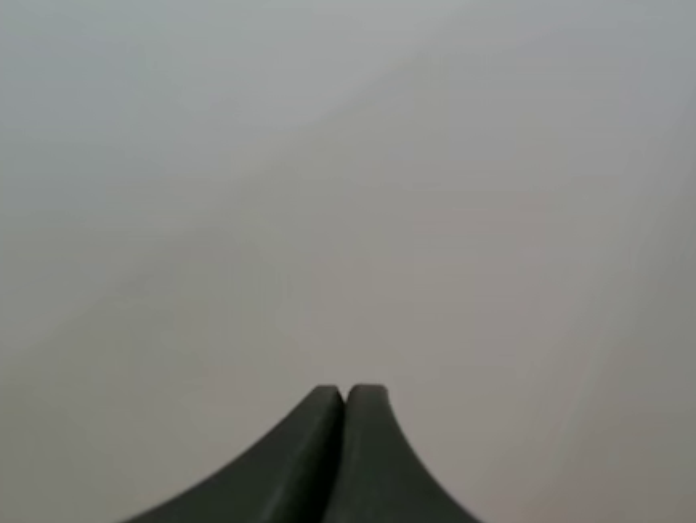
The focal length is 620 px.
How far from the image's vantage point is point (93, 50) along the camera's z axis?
0.33m

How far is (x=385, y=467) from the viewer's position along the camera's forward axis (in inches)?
3.22

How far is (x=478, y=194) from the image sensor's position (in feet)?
1.24

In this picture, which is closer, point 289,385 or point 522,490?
point 289,385

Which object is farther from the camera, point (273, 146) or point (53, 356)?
point (53, 356)

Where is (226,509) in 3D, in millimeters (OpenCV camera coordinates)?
(-13, 26, 68)

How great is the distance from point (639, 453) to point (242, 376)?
31.8cm

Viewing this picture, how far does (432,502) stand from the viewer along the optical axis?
0.07 metres

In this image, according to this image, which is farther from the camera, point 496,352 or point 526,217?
point 496,352

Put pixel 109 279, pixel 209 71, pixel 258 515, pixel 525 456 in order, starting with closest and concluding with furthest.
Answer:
pixel 258 515 → pixel 209 71 → pixel 109 279 → pixel 525 456

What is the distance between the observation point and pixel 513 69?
0.35 m

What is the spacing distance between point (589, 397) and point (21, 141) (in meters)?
0.40

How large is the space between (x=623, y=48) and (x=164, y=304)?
31.2 centimetres

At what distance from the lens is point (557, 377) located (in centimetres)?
43.8

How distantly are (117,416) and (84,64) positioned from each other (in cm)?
21.2

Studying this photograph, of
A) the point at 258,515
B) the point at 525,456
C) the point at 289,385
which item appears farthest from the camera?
the point at 525,456

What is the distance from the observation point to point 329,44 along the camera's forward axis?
0.34 metres

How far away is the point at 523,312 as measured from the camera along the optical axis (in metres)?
0.41

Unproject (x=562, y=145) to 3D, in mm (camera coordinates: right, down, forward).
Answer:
(133, -72, 372)

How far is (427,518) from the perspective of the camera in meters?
0.07

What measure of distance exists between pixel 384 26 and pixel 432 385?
237 millimetres

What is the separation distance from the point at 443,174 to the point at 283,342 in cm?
14.6

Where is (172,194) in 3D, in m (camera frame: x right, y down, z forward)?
(-0.097, -0.037, 0.357)
